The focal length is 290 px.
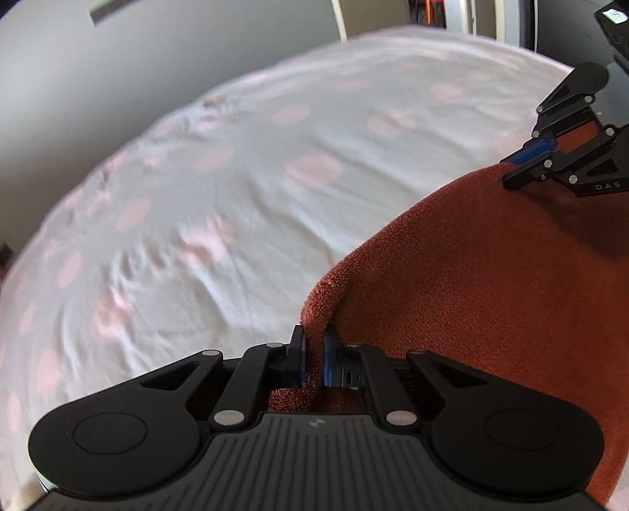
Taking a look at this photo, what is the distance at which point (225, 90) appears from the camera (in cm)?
64.5

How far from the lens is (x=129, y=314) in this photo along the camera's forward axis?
27.0 centimetres

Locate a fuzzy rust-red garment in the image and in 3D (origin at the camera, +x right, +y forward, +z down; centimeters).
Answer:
(491, 275), at (12.7, 18.9, 0.7)

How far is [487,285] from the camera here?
0.186 metres

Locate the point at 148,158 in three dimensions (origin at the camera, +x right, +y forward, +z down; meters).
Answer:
(-0.341, 0.505, -0.216)

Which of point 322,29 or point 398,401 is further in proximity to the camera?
point 322,29

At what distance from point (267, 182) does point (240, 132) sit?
183 millimetres

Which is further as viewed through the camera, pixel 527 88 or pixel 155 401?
pixel 527 88

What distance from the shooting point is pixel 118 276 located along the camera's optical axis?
0.311 m

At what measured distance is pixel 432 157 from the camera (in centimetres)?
30.8

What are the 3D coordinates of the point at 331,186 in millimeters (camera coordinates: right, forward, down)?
(16, 312, -84)

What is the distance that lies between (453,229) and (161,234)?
325mm

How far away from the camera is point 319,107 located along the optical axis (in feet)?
1.447

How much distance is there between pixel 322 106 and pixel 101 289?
432 millimetres

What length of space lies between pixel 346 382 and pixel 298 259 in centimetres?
16.6

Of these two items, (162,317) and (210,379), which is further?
(162,317)

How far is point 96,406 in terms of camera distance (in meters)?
0.053

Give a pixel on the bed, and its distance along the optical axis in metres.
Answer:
[235,177], 0.367 metres

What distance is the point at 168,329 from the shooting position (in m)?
0.248
